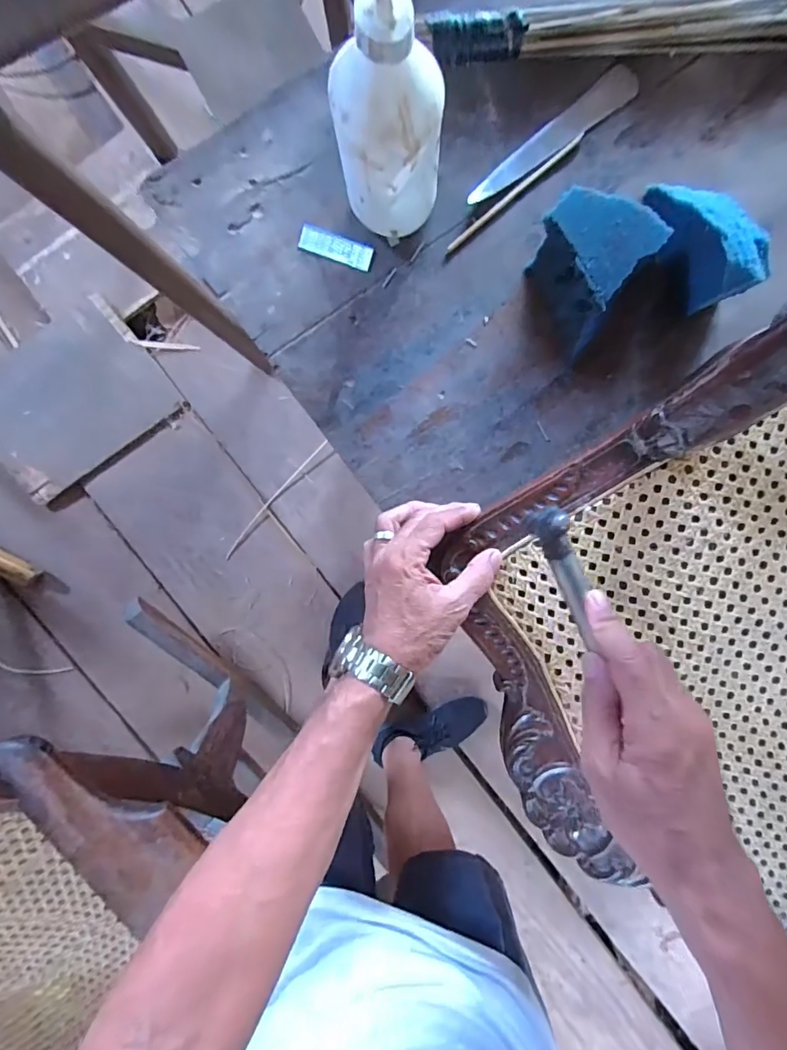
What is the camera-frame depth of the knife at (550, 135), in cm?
41.1
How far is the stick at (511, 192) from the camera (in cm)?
41.8
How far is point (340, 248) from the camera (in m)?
0.40
